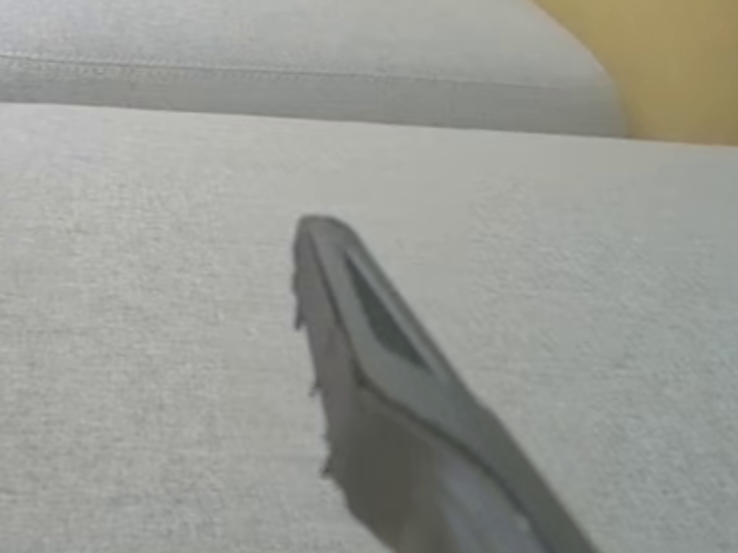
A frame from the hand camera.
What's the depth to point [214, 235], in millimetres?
Around 370 mm.
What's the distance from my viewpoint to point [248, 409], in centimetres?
About 29.4 cm from the camera.
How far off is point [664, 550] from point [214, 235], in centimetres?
Straight line: 18.0 cm.
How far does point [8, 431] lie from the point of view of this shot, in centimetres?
About 26.1 cm from the camera.
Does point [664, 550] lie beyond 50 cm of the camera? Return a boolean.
false
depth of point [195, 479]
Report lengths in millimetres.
I'd estimate 267 mm.
